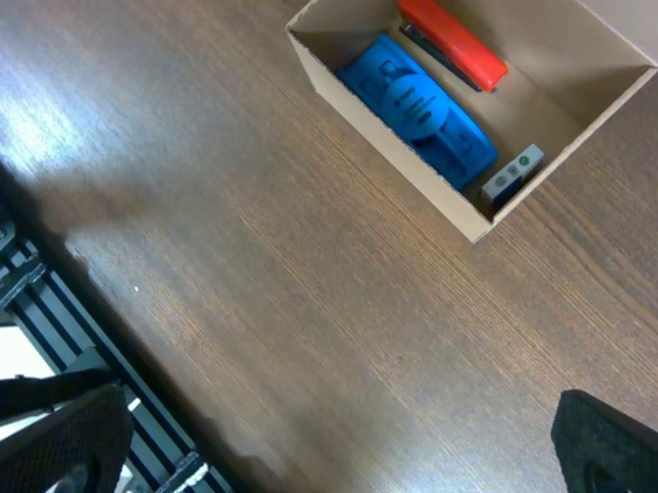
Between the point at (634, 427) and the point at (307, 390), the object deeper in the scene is the point at (307, 390).
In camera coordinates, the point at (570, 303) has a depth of 0.34 metres.
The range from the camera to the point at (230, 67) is 0.42 metres.
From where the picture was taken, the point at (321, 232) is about 0.38 metres away.
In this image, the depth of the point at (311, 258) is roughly 0.38 metres.
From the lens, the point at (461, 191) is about 0.35 metres away.
